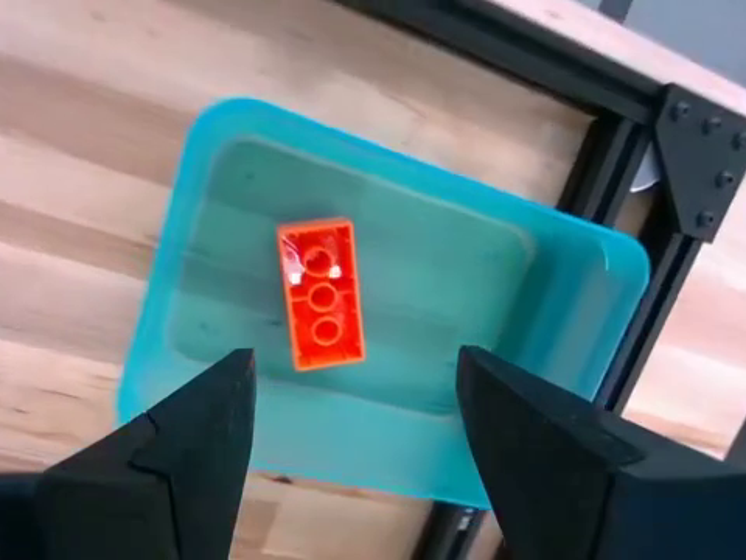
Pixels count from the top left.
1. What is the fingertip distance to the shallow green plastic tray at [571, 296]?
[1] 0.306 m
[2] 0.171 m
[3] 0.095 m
2
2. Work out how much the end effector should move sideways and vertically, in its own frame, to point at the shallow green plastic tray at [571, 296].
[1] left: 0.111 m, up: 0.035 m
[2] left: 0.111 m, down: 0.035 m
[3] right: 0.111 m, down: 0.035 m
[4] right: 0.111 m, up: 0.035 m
3
